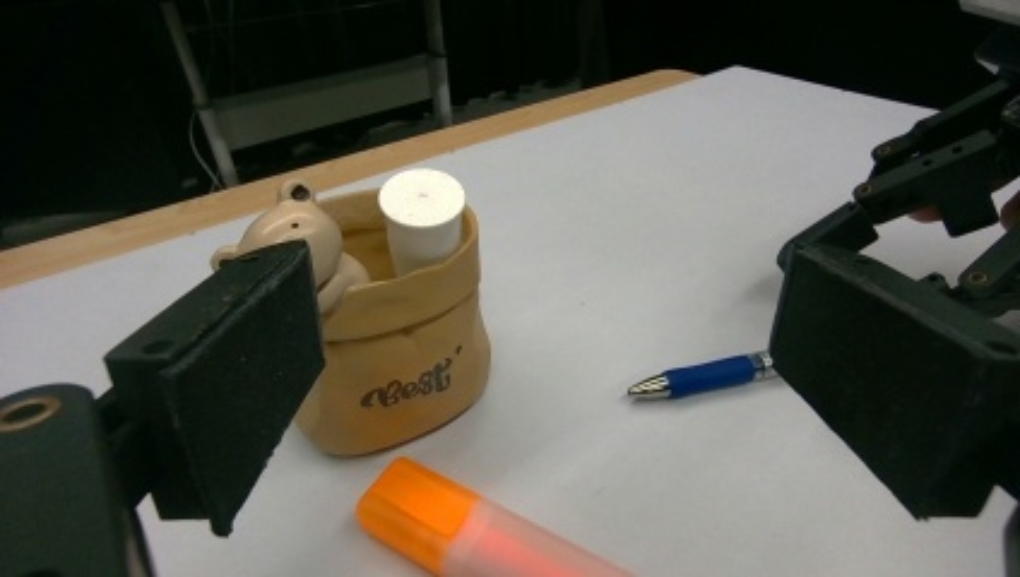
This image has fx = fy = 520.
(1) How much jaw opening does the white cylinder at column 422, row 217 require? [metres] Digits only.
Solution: 0.025
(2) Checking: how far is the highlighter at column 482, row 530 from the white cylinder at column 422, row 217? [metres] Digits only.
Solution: 0.098
